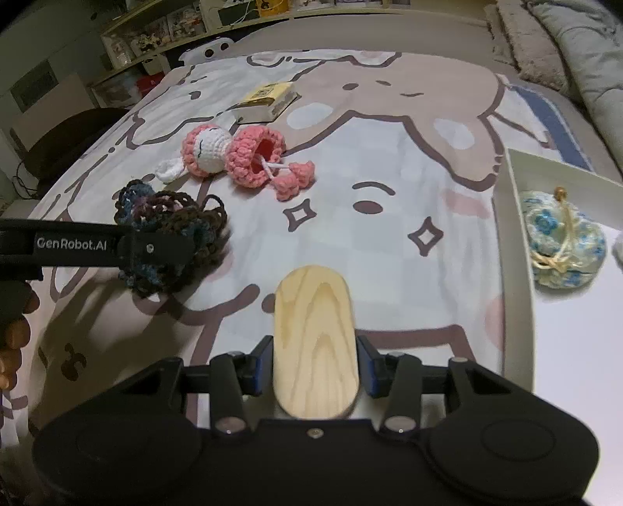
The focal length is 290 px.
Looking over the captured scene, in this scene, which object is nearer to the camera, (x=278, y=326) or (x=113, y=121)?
(x=278, y=326)

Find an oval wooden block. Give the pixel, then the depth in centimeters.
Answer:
(314, 331), 12.7 centimeters

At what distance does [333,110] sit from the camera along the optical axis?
0.998 feet

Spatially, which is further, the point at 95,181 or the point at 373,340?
the point at 95,181

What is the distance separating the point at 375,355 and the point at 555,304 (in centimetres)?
14.9

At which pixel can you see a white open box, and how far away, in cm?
(518, 248), 14.3 cm

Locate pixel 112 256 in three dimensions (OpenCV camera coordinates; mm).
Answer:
(-97, -6, 111)

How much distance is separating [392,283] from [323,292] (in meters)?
0.064

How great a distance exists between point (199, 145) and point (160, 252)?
0.483ft

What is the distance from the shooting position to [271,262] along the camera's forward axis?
20.1 cm

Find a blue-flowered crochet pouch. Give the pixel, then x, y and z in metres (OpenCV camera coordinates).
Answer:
[561, 241], at (0.162, -0.019, 0.142)

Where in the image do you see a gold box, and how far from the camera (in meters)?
(267, 101), 0.292 meters

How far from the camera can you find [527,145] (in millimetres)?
231

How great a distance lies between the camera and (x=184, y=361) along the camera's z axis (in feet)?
0.536

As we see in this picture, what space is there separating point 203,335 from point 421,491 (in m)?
0.165

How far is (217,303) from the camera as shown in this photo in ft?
0.609

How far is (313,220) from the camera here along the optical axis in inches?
8.68

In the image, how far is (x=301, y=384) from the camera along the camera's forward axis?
114mm

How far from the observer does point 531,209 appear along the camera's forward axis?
6.20 inches

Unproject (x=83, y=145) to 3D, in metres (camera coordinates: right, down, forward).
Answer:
(-0.876, -0.463, 0.737)

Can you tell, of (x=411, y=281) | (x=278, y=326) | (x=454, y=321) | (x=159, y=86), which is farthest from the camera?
(x=159, y=86)
